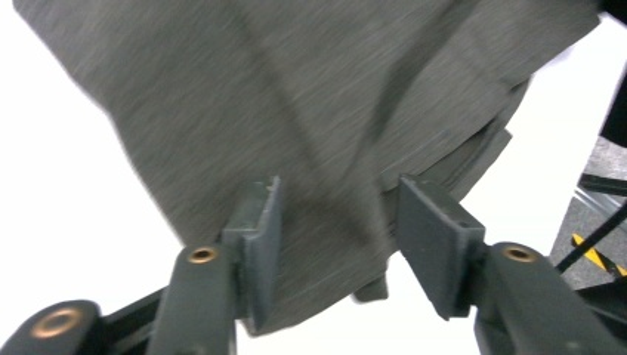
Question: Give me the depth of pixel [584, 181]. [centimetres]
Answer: 105.3 cm.

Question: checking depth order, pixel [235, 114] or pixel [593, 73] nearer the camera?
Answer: Pixel [235, 114].

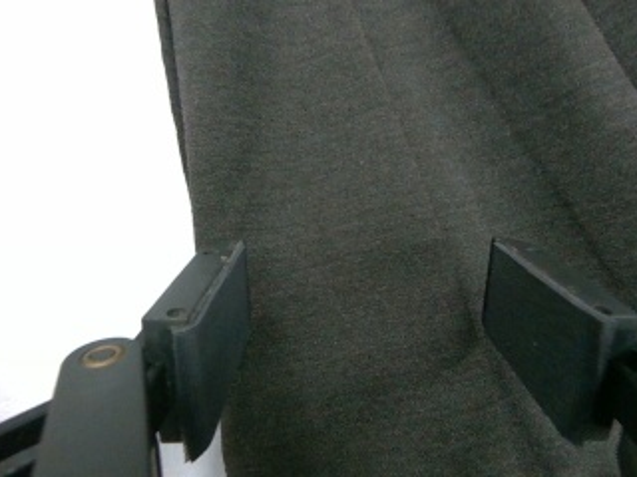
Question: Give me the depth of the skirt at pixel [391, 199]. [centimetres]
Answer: 12.6 cm.

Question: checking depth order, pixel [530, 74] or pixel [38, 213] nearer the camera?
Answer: Pixel [38, 213].

